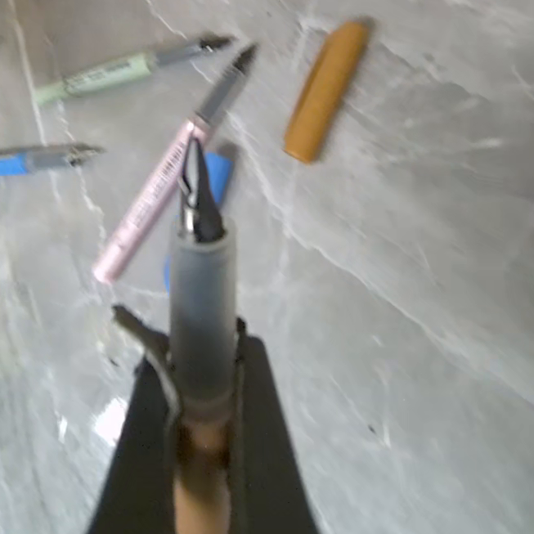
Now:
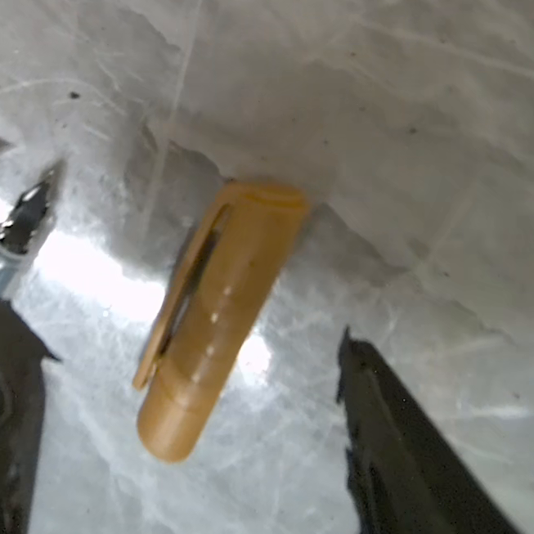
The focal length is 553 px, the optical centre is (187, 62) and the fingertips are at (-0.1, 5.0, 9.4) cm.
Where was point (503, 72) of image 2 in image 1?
out of view
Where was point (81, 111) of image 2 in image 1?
[270, 20]
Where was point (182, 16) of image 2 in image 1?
out of view
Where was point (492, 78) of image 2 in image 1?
out of view
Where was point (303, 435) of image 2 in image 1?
[373, 169]
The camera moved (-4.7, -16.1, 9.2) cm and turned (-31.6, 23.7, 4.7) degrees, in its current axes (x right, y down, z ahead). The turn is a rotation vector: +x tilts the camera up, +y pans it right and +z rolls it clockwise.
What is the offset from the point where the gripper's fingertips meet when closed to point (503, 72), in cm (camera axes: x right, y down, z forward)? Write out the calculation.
Same point in image 1: out of view, so can't triangulate
Depth by eye ~ 10.2 cm
Right of the camera = (x - centre x) * depth / focal length = (503 - 187) * 10.2 / 553 = 5.8 cm
Down from the camera = (y - centre y) * depth / focal length = (72 - 62) * 10.2 / 553 = 0.2 cm
From the fingertips = (right, down, depth) - fingertips = (5.8, 0.2, 10.2) - (-0.1, 5.0, 9.4) = (5.9, -4.8, 0.8) cm
Between the fingers? no
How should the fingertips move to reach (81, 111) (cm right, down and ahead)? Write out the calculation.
Same point in image 1: (270, 20)
Lens distortion: small
Without the rotation = (270, 20) rotated by (31.6, -23.7, -4.7) degrees = (2, -349)
Shift in y = -349 - 111 = -460 px
Pixels from centre = -349 - 62 = -411 px
Depth = (focal length * move down - pixels from centre * move ahead) / shift = (553 * (-16.1) - (-411) * 9.2) / (-460) = (-8903.3 - (-3781.2)) / (-460) = -5122.1 / (-460) = 11.1 cm
Right of the camera = (x - centre x) * depth / focal length = (81 - 187) * 11.1 / 553 = -2.1 cm
Down from the camera = (y - centre y) * depth / focal length = (111 - 62) * 11.1 / 553 = 1.0 cm
From the fingertips = (right, down, depth) - fingertips = (-2.1, 1.0, 11.1) - (-0.1, 5.0, 9.4) = (-2.0, -4.0, 1.7) cm
Between the fingers? no
